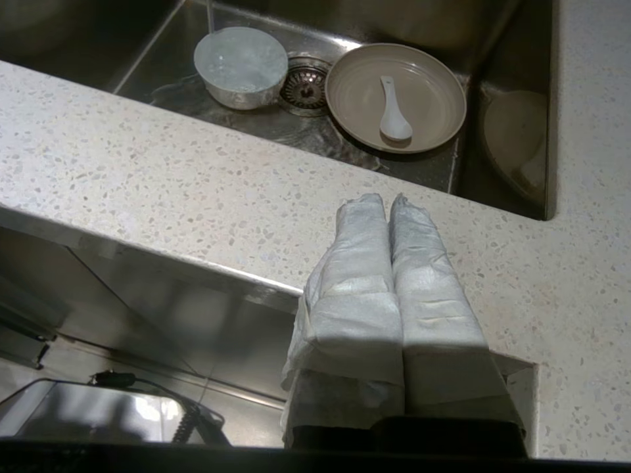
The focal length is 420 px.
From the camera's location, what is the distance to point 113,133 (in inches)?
11.61

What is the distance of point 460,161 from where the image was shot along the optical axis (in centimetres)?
56.4

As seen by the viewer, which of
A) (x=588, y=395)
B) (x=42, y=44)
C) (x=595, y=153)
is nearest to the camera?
(x=588, y=395)

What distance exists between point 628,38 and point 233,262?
1.427 feet

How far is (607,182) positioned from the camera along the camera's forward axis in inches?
12.29

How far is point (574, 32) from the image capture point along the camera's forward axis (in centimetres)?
39.1

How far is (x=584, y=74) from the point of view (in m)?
0.367

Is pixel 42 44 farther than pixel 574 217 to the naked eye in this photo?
Yes

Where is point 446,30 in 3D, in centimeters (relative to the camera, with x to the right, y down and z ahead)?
(19.3, -30.3, 60.9)

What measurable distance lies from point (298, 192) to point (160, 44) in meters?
0.502

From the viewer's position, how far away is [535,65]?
42.3 centimetres

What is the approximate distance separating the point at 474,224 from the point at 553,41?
0.243 m

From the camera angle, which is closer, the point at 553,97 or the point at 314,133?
the point at 553,97

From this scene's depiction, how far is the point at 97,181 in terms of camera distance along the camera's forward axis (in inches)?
10.95

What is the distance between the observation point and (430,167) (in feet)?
1.859

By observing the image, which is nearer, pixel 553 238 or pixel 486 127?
pixel 553 238

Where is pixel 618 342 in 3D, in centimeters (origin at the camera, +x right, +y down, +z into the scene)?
(19.1, 6.7, 25.2)

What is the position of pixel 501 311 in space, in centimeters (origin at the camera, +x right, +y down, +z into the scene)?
(11.6, 4.7, 25.7)

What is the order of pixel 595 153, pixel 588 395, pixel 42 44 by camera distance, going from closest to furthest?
pixel 588 395 < pixel 595 153 < pixel 42 44

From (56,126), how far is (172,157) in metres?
0.082

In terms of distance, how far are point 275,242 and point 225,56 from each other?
16.83 inches

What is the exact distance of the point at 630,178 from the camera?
0.316 meters

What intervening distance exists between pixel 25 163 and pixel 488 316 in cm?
30.8
